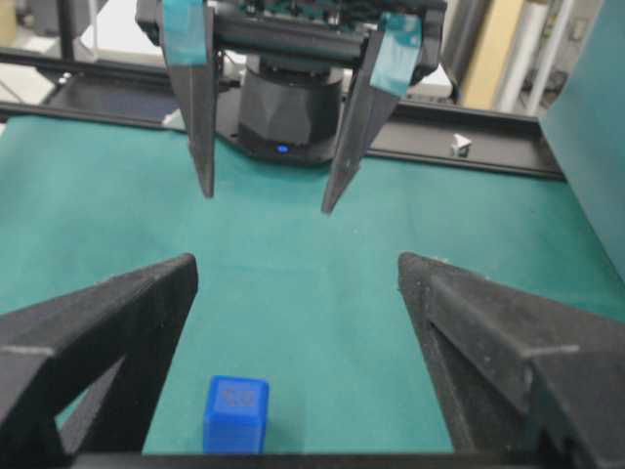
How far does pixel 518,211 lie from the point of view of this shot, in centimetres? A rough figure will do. 72
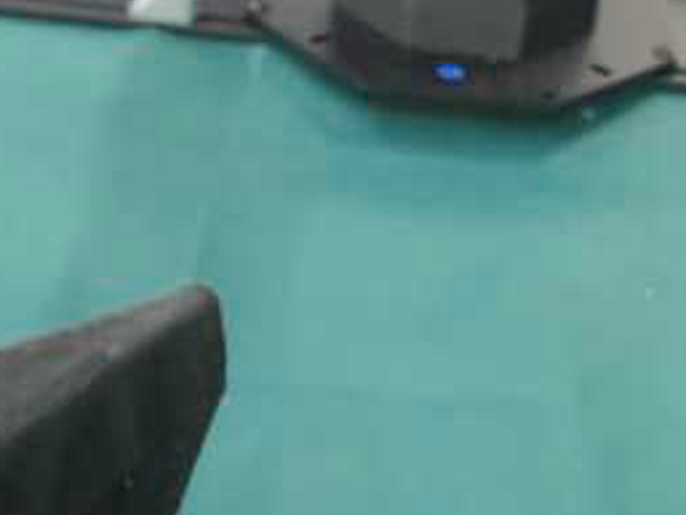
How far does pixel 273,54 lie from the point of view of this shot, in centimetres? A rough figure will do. 76
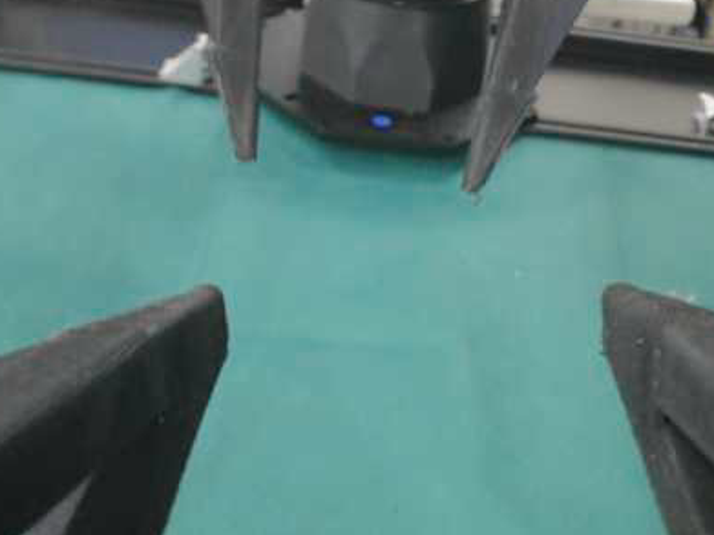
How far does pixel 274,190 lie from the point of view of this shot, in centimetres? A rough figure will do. 68
